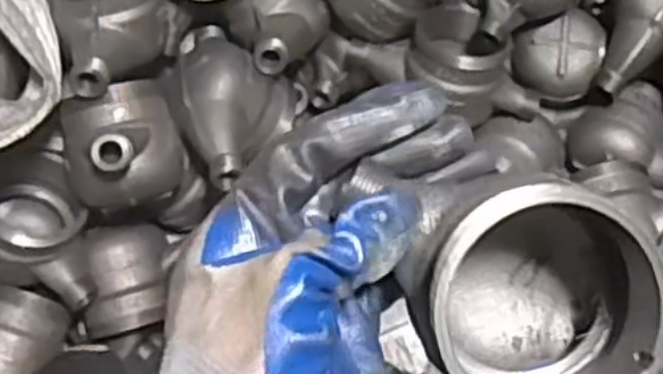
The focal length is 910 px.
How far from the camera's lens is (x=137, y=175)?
64.9cm

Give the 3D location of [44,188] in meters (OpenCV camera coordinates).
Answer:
(-0.217, 0.001, 0.712)

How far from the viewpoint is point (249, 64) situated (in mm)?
690

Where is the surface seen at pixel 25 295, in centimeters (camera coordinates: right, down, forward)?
(-22.7, 8.0, 70.5)

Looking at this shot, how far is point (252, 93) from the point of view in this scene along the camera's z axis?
0.69m

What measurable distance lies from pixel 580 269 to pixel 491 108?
15.96 inches

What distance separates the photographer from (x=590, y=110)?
756mm

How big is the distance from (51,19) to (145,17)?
0.224 feet

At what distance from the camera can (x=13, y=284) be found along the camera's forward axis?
26.94 inches

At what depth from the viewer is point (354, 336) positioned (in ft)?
1.06

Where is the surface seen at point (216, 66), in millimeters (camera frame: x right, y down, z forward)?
(-84, -90, 682)

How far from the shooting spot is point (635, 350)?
29.8cm

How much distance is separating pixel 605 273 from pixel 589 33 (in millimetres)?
456

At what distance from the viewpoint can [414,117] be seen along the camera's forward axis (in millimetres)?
323

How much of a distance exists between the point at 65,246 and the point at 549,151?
1.265 ft

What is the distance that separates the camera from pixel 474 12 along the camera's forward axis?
737 mm
